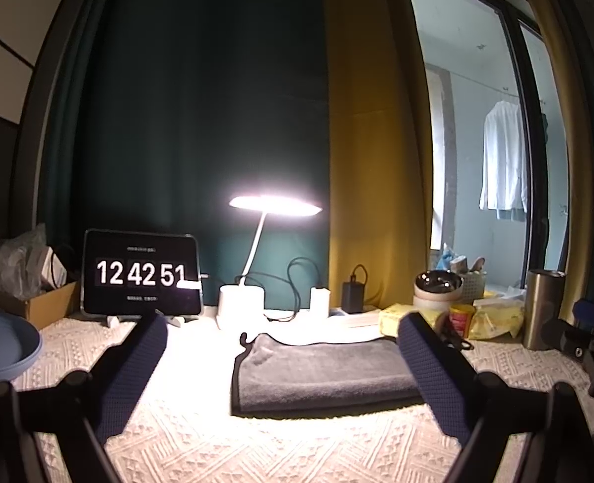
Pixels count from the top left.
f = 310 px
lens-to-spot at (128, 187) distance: 59.0 centimeters
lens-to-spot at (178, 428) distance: 25.5 centimeters
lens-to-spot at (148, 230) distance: 61.4 centimeters
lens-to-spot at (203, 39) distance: 58.3 centimeters
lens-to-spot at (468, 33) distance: 201.3 centimeters
